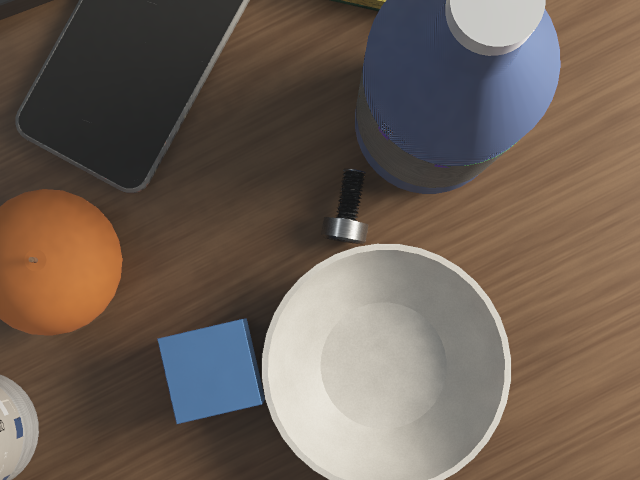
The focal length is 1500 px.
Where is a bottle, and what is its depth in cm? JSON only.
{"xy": [452, 87], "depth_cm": 53.7}
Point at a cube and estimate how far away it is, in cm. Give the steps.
Position in the image: (211, 371)
Edge pixels: (167, 381), (255, 361)
Size in the image = sqrt((255 - 167)^2 + (381 - 361)^2) = 90 px
Actual size: about 4.3 cm
Distance = focal length * actual size / size in the image = 1500 * 4.3 / 90 = 71.7 cm
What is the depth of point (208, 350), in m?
0.721
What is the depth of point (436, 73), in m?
0.537
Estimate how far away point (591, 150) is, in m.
0.767
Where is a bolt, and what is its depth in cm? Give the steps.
Position in the image: (347, 211)
Edge pixels: (342, 241), (354, 169)
Size in the image = sqrt((354 - 342)^2 + (241 - 169)^2) = 73 px
Actual size: about 3.7 cm
Distance = focal length * actual size / size in the image = 1500 * 3.7 / 73 = 76.0 cm
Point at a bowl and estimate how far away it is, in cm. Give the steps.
Position in the image: (386, 366)
Edge pixels: (262, 362), (510, 362)
Size in the image = 510 - 262 = 248 px
Actual size: about 12.0 cm
Distance = focal length * actual size / size in the image = 1500 * 12.0 / 248 = 72.6 cm
